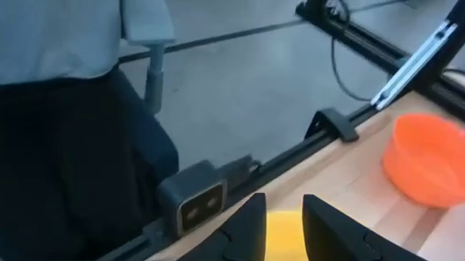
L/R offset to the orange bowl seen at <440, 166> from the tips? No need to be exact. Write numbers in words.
right twenty-two centimetres
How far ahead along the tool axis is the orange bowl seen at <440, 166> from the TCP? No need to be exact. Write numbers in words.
twenty-three centimetres
